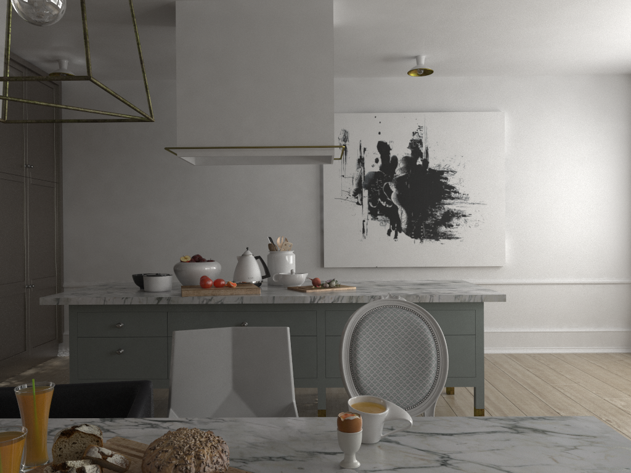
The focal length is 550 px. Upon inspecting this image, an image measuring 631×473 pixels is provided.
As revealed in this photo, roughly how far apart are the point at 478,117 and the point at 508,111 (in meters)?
0.28

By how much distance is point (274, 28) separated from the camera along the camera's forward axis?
3117 millimetres

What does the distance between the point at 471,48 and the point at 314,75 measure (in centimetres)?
149

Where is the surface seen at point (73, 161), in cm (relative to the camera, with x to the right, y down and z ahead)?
(-210, -65, 473)

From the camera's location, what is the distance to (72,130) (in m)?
4.72

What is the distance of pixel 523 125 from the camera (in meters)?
4.69

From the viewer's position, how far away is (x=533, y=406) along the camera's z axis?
10.7 ft

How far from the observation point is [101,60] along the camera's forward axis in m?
4.18

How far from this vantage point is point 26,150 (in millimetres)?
4194

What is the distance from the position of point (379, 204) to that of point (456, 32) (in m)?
1.54

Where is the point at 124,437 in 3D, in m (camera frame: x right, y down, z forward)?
(-0.43, 0.45, 1.23)

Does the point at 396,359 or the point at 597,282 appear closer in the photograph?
the point at 396,359

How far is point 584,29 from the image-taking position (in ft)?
11.9

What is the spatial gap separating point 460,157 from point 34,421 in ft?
13.6

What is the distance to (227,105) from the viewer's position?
312cm

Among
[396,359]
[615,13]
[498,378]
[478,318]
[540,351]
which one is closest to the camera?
[396,359]

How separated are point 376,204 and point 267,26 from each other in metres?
1.97

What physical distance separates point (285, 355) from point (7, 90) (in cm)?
106

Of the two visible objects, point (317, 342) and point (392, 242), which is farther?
point (392, 242)

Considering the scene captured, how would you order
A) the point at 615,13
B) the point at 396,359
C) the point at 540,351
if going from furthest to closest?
the point at 540,351 → the point at 615,13 → the point at 396,359

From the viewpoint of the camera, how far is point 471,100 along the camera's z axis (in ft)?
15.4

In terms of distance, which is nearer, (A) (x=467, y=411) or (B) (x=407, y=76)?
(A) (x=467, y=411)

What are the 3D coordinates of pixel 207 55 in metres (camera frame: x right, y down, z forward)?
(-0.62, -1.04, 3.12)
